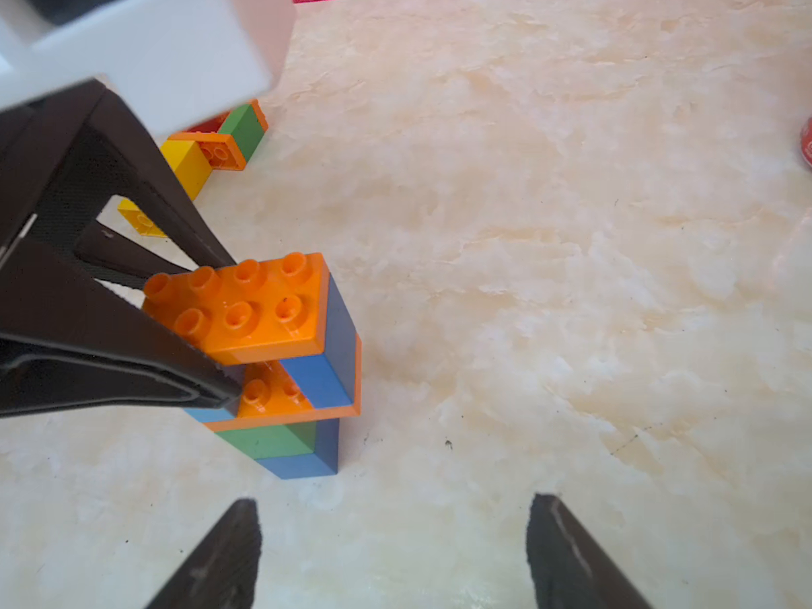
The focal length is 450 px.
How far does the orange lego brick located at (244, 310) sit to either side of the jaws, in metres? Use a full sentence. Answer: The side offset from the fingertips to the orange lego brick located at (244, 310) works out to 0.047 m left.
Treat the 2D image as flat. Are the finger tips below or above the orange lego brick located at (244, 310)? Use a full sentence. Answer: The finger tips appear below the orange lego brick located at (244, 310) in the 2D image.
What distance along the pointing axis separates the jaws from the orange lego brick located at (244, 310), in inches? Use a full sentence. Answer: The axial distance from the jaws to the orange lego brick located at (244, 310) is 2.3 in.
